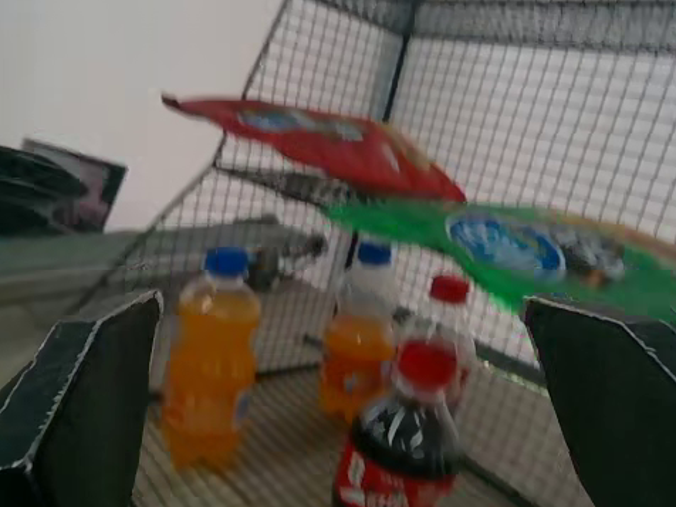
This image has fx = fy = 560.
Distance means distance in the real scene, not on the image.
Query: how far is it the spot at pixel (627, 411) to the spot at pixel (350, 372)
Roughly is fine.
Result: 38cm
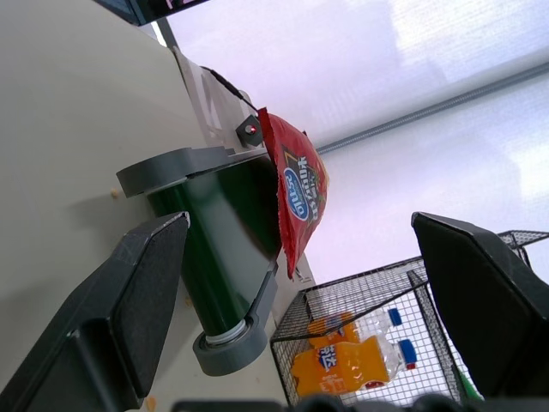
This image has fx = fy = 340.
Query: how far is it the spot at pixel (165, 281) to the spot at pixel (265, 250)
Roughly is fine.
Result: 17cm
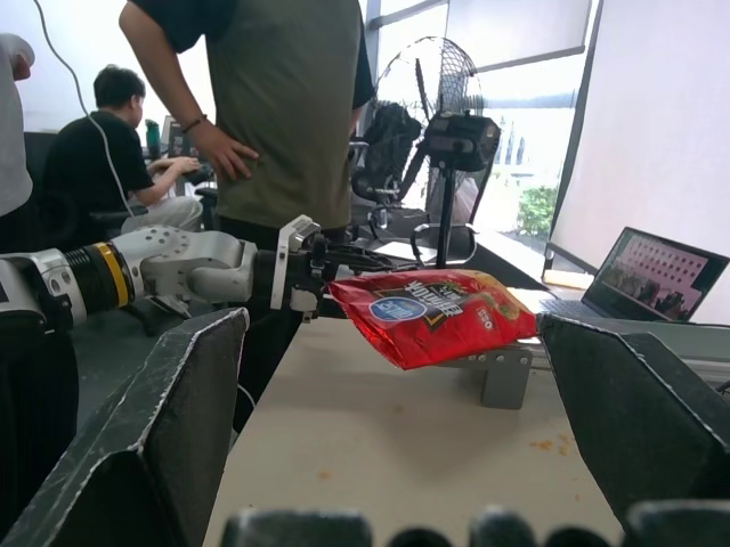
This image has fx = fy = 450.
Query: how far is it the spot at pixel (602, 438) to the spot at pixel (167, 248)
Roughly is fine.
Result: 40cm
